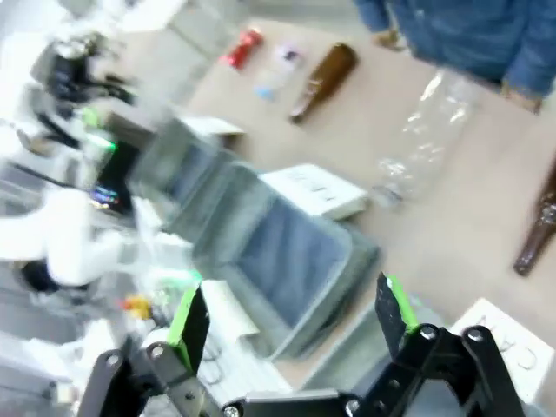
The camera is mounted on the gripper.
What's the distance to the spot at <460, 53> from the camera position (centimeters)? 46.8 centimeters
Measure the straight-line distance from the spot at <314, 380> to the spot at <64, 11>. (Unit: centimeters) 563.7 centimeters
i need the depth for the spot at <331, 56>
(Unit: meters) 0.560 meters
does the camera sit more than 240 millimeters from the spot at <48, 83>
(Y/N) Y
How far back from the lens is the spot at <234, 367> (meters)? 0.722 meters
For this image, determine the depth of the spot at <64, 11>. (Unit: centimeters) 336.7 centimeters
